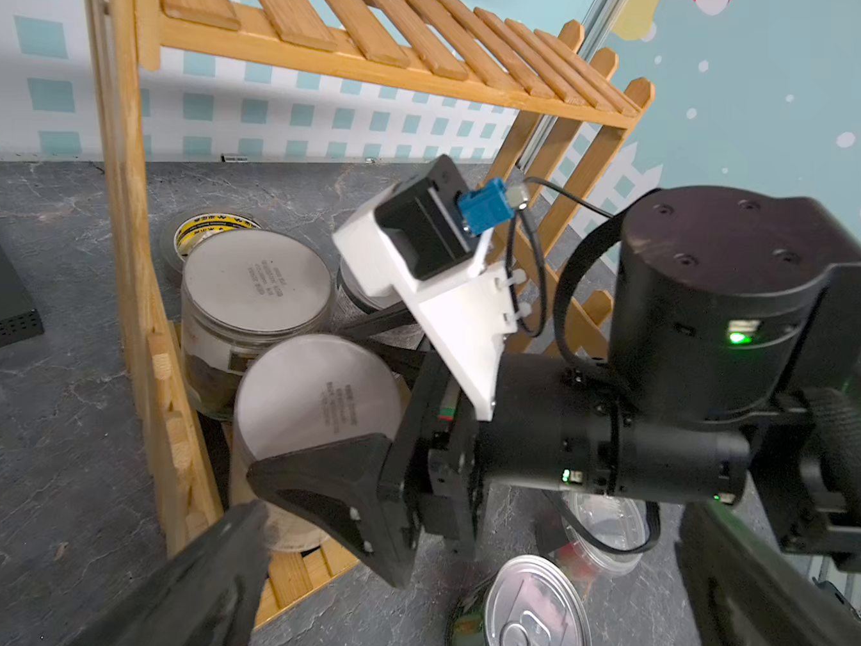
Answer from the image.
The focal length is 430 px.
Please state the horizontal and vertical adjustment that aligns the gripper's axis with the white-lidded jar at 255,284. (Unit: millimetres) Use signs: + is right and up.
(-130, -29)
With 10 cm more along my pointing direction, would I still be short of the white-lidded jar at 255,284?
Yes.
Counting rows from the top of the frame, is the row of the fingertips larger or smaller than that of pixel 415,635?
Smaller.
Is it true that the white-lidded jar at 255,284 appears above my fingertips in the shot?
Yes.
